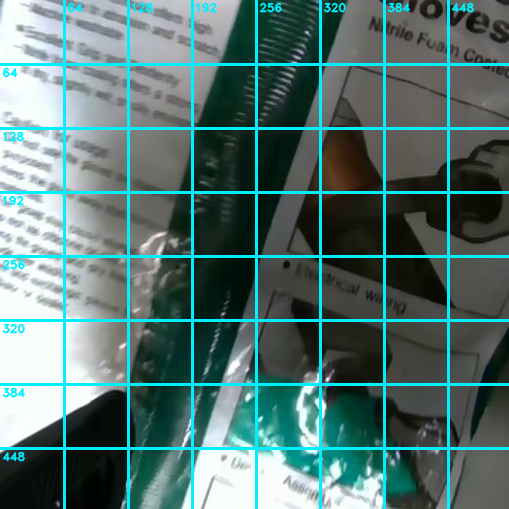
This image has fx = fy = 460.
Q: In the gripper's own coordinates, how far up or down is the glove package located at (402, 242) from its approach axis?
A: 34 millimetres up
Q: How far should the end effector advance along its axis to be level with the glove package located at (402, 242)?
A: Around 13 millimetres
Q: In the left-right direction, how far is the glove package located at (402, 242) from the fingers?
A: 17 millimetres to the right
